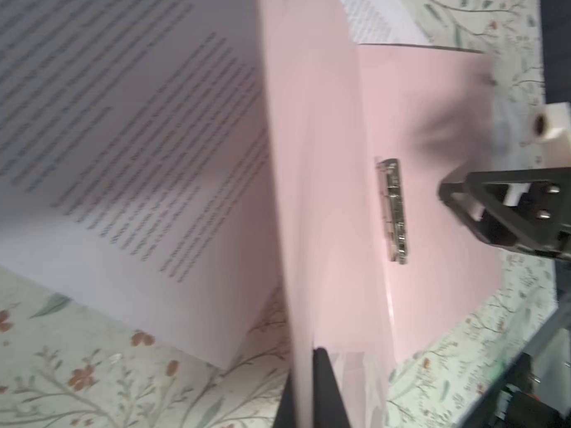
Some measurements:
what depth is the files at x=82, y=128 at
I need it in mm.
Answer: 164
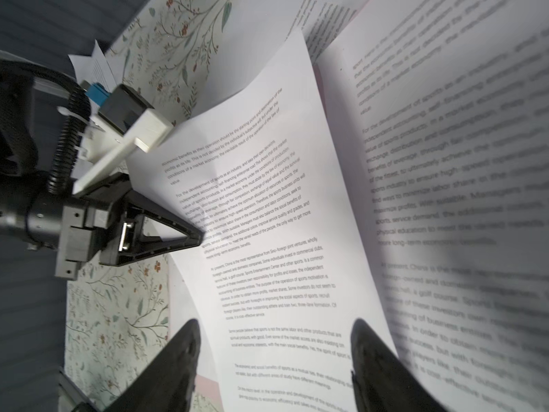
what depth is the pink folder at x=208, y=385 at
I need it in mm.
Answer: 275
